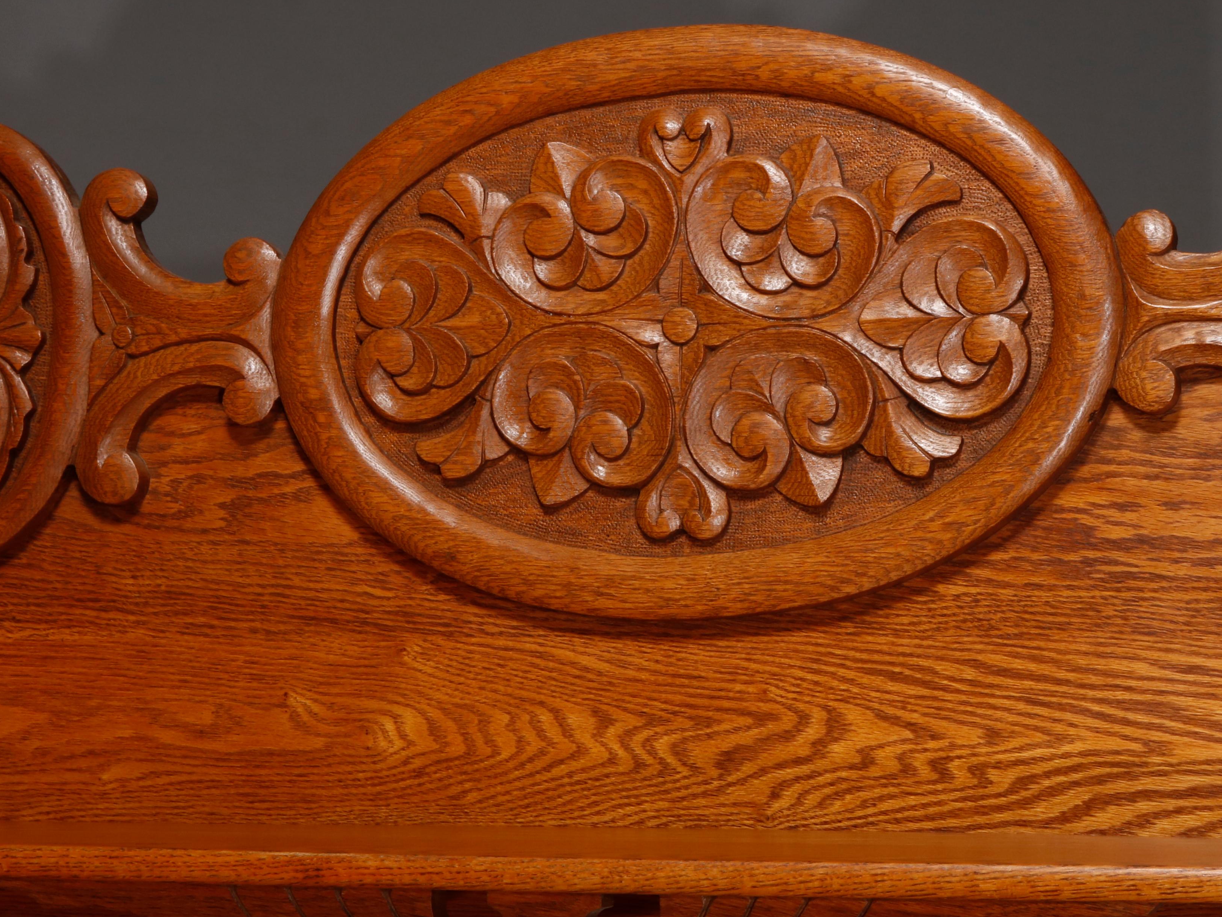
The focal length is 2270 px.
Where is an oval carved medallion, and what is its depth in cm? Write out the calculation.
Pixel: (698, 324)
Endpoints: (275, 354), (1114, 294)
Apparent size = sqrt((1114 - 275)^2 + (354 - 294)^2) = 841 px
Physical size: about 36.0 cm
Distance from the camera = focal length * physical size / apparent size = 2270 * 36.0 / 841 = 97.2 cm
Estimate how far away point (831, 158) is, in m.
0.962
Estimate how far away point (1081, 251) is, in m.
0.939
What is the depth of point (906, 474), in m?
0.951
